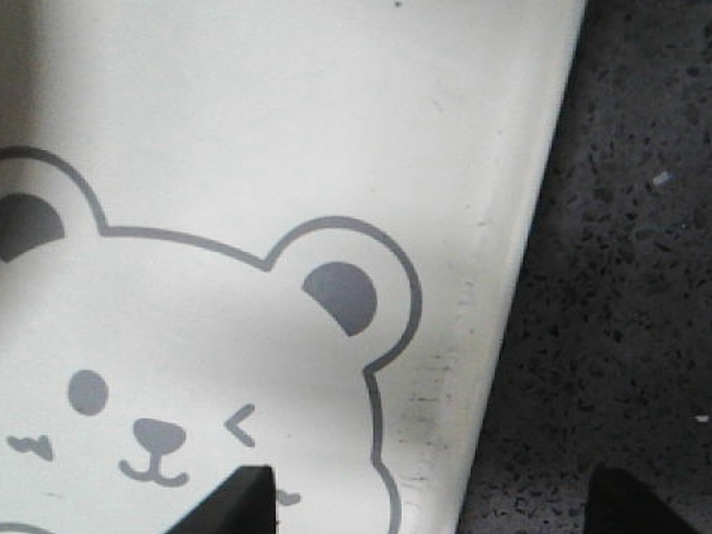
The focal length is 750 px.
Gripper needs to face the tray. What's the shift across and up/down?
Left by 4.0 centimeters, up by 3.7 centimeters.
How far forward along the tool axis does the tray sit relative to the gripper's fingertips?
5.5 centimeters.
